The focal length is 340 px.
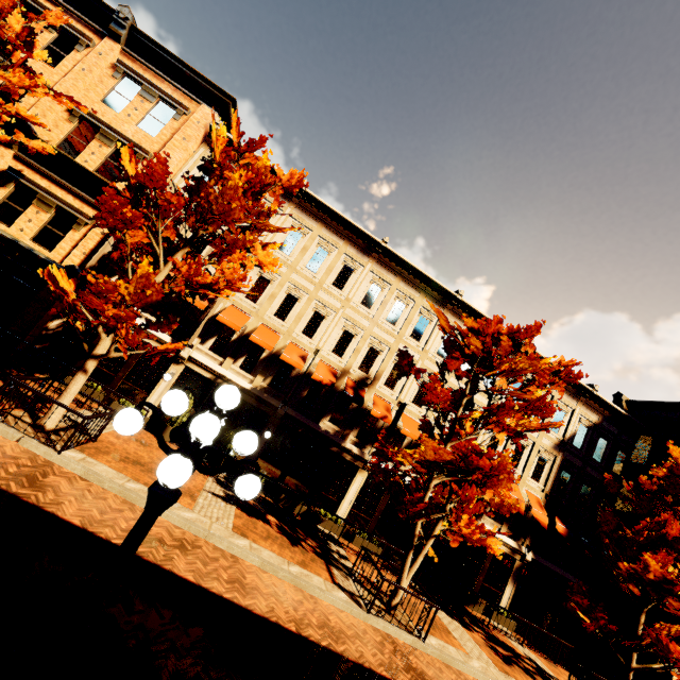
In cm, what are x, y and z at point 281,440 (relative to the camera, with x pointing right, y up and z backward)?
(-278, -472, -1600)

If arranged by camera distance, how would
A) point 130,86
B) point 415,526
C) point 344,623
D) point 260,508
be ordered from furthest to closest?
point 130,86 → point 260,508 → point 415,526 → point 344,623

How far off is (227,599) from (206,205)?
9.71 meters

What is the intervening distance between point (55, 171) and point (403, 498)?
19727 mm

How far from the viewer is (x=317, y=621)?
812 centimetres

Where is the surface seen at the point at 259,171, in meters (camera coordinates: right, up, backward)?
(-2.25, 4.71, -9.52)

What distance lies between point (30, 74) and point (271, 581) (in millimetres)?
17439

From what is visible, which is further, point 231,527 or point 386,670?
point 231,527

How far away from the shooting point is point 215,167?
9.17m

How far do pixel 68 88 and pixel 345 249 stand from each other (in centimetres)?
1425

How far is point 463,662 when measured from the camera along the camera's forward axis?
10141 mm

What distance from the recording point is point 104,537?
6.69 metres

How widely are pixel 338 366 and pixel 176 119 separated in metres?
14.2

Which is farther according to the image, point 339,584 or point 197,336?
point 197,336

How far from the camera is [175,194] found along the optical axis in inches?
370

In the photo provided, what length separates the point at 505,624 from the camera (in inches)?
658

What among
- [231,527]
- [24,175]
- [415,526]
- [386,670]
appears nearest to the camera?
[386,670]

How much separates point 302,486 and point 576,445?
16.2 m

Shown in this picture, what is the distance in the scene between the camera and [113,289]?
834 cm

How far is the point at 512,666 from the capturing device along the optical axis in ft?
40.2

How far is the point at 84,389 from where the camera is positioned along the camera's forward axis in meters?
13.7

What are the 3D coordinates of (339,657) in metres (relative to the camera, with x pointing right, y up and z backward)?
(-0.01, -6.80, -7.29)

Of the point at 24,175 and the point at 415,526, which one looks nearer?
the point at 415,526
